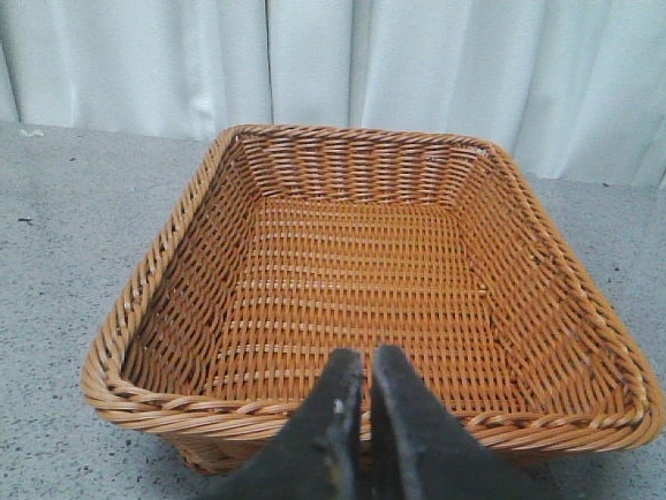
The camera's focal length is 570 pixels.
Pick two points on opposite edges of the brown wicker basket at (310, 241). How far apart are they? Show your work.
Physical span ≈ 24.0 cm
Opposite edges: (116, 302), (594, 288)
Span in pixels = √((594 - 116)² + (302 - 288)²) = 478 px
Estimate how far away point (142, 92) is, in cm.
60.0
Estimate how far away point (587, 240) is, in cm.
50.7
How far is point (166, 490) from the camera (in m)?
0.257
